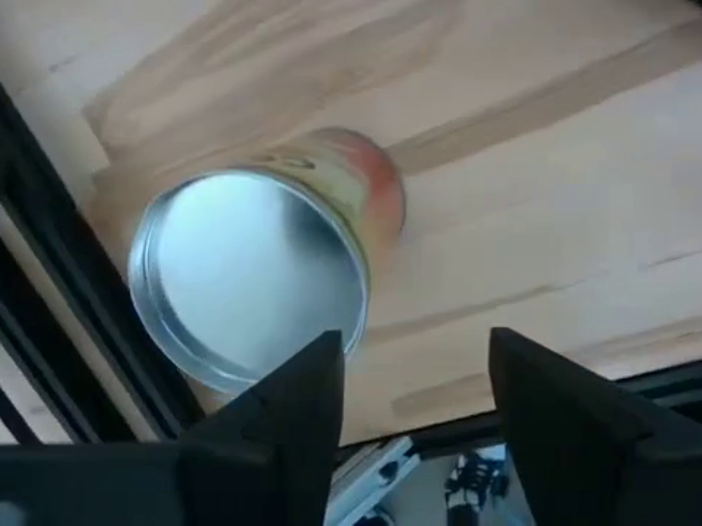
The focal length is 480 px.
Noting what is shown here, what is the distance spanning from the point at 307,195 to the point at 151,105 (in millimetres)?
143

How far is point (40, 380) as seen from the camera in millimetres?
295

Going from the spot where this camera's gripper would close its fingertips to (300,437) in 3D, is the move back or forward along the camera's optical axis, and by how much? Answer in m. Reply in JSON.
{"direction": "back", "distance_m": 0.042}

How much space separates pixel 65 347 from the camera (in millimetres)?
291

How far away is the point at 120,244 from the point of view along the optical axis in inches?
10.13

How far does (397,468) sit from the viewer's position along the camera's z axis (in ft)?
0.839

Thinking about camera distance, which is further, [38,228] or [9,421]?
[9,421]

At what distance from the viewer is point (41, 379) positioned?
0.296 metres

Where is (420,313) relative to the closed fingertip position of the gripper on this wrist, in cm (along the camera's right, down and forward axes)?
(2.0, 0.5, 12.6)

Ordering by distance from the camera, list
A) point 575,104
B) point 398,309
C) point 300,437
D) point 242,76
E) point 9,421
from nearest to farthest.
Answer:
point 300,437 < point 575,104 < point 242,76 < point 398,309 < point 9,421

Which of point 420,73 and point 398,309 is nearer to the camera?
point 420,73

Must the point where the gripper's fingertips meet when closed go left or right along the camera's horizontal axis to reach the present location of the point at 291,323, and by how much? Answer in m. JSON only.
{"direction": "left", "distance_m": 0.032}

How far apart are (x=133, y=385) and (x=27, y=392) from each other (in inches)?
3.83

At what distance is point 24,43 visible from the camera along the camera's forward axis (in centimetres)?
22.6

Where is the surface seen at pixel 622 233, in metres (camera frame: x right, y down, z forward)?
(0.117, -0.013, 0.199)

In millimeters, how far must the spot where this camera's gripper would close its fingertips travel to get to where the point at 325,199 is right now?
46

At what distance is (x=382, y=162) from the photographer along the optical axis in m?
0.198

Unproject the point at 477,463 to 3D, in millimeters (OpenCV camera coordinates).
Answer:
(72, 115, 266)

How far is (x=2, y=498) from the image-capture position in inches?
1.45

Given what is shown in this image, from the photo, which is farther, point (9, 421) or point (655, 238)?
point (9, 421)

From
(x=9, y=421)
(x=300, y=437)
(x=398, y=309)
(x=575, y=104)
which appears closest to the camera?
(x=300, y=437)

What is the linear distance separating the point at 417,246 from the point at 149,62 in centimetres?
14.7

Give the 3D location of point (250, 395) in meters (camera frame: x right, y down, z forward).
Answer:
(-0.015, 0.020, 0.073)

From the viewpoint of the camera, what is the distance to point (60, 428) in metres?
0.323

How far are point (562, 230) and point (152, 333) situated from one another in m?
0.168

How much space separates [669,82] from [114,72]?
235mm

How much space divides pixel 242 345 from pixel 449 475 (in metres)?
0.187
